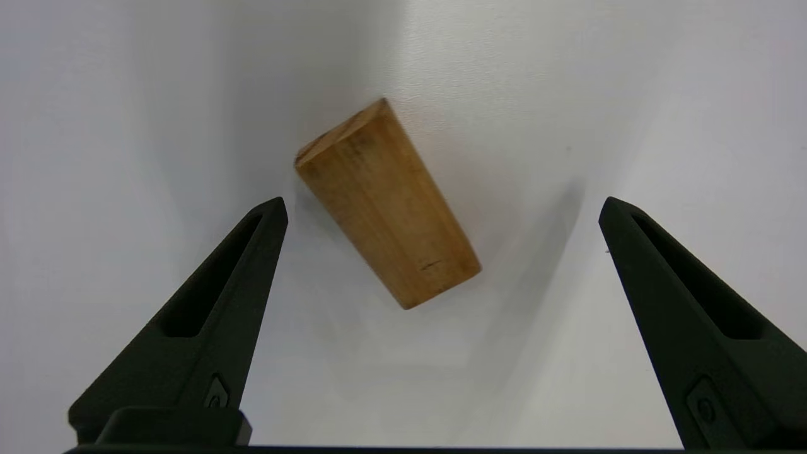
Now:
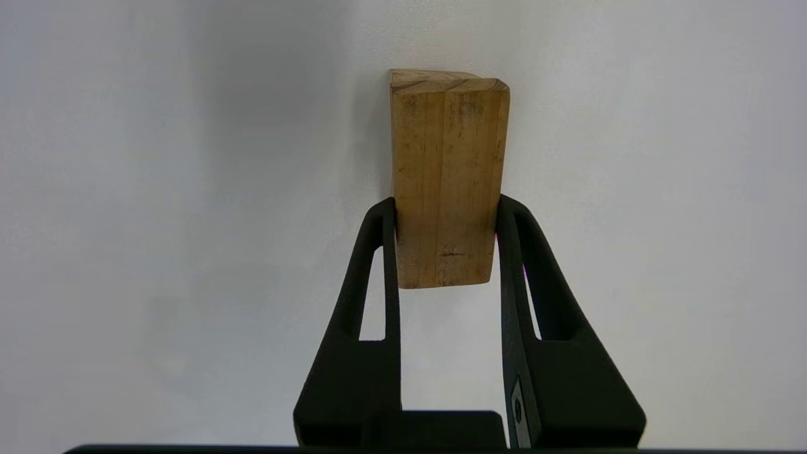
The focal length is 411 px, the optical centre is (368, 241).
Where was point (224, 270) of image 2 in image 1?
out of view
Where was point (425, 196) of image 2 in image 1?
moved
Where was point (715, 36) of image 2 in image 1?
out of view
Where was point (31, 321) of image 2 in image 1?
out of view
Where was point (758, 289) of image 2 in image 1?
out of view
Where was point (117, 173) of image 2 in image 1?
out of view
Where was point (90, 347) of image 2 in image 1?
out of view
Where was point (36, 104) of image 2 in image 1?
out of view
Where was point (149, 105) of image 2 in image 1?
out of view
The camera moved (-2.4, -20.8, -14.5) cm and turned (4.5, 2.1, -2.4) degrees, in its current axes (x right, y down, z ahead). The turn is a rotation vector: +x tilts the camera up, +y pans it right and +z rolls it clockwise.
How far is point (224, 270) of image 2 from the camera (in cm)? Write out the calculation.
In image 1: out of view, so can't triangulate
Estimated depth: about 17.2 cm
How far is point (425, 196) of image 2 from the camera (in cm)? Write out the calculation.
In image 1: it moved, so can't triangulate
Estimated depth: about 13.9 cm
